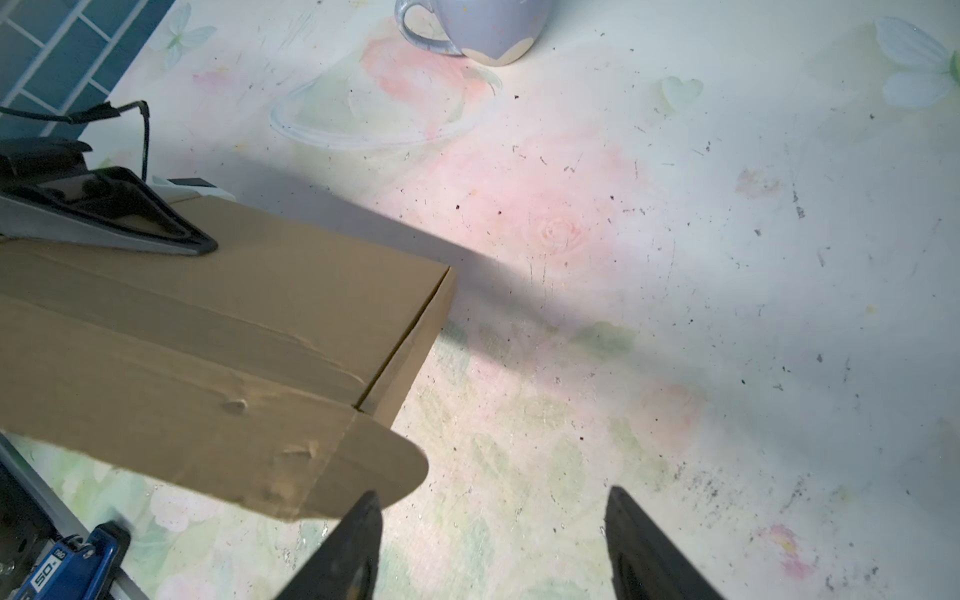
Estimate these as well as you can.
- Relative to the point where the closed fingertips meet, find the position of the cup along the camera axes x right, y down, z forward. Give the answer in meters.
= (0.004, -0.279, 0.196)
